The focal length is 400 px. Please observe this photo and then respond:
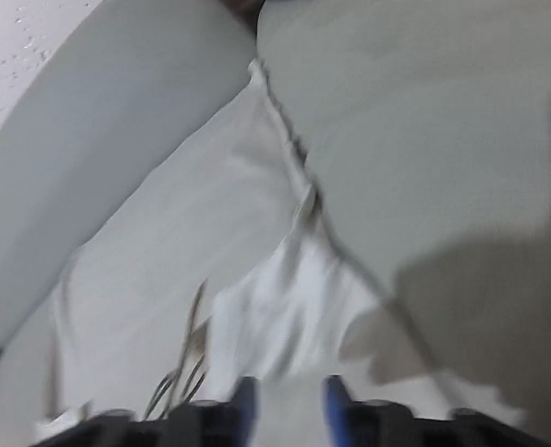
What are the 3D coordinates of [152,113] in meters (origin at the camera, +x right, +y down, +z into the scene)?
(-0.165, -0.153, 0.521)

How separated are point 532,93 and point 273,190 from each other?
213 millimetres

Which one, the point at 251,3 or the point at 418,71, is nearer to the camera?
the point at 418,71

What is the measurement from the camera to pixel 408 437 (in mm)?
73

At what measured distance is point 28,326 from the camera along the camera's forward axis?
1.977 ft

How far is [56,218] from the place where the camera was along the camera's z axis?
0.59m

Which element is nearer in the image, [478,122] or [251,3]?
[478,122]

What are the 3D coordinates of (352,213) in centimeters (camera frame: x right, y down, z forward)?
(4.5, -0.6, 23.8)

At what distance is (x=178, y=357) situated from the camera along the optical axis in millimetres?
272

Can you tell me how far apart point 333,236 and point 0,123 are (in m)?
0.69

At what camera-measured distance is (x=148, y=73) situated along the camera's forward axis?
50.3 cm

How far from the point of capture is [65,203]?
1.890ft

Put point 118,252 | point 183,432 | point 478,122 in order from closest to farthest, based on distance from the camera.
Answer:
point 183,432 → point 478,122 → point 118,252

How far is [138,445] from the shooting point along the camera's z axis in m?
0.08

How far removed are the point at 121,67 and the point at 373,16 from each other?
14.55 inches

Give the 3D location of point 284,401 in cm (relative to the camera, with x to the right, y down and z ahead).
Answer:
(0.4, 8.7, 18.7)

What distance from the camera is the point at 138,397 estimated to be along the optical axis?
0.28 m

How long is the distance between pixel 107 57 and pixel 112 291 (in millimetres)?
319

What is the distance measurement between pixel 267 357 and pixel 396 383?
0.08 m

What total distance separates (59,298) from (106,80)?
1.017ft

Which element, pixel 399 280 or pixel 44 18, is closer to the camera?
pixel 399 280

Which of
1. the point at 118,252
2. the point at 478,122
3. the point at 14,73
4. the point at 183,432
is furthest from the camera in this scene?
the point at 14,73

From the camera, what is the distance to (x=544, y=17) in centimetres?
15.4
